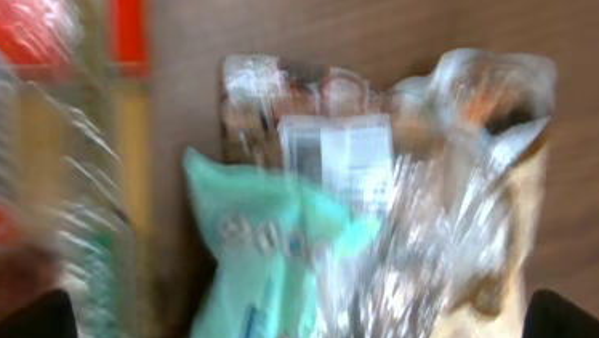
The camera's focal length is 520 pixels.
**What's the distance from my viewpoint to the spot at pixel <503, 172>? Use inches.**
Looks like 10.1 inches.

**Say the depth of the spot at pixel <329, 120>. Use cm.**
That's 24.2 centimetres.

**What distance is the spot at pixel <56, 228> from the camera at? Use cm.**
About 19.4 centimetres from the camera.

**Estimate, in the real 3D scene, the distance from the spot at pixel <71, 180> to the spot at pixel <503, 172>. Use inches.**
~7.7 inches

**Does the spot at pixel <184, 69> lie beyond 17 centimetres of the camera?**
Yep.

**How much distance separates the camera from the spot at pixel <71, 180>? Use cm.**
Its depth is about 19.2 centimetres.

